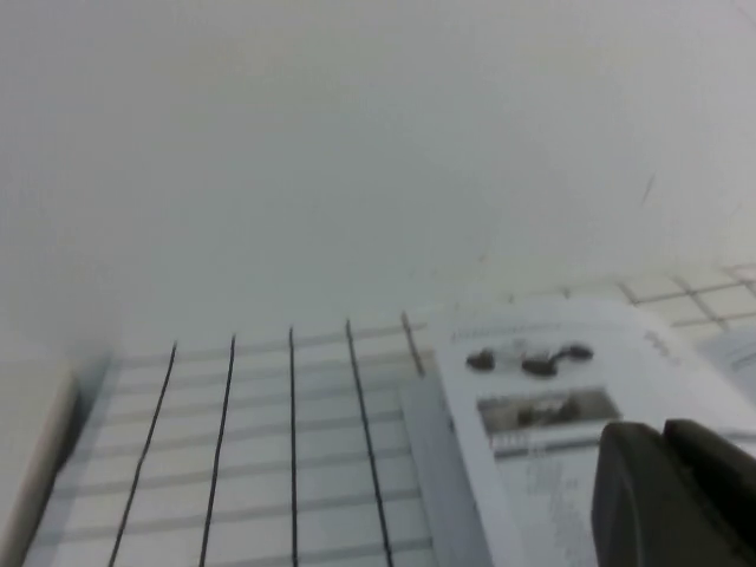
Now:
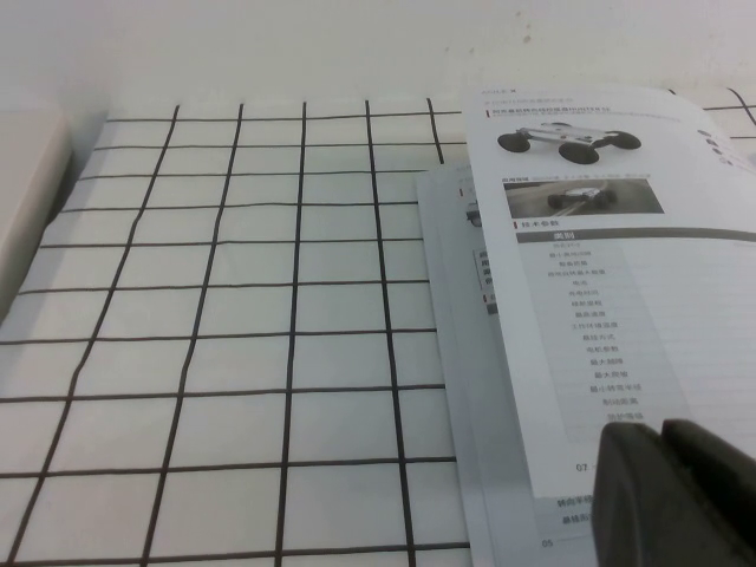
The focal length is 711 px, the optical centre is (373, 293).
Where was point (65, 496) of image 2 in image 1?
out of view
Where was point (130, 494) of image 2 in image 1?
out of view
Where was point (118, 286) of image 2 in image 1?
[126, 529]
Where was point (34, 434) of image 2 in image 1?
out of view
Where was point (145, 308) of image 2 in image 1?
[153, 552]
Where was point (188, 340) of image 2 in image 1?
out of view
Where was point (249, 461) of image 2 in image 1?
out of view
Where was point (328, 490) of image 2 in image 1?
out of view
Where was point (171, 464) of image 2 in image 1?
out of view
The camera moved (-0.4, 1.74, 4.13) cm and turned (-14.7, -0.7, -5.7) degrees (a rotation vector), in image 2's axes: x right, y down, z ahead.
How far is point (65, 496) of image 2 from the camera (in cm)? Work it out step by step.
Match in image 1: out of view, so can't triangulate
Depth ≈ 29.5 cm
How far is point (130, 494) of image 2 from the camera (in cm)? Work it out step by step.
Match in image 1: out of view, so can't triangulate
Depth ≈ 29.5 cm
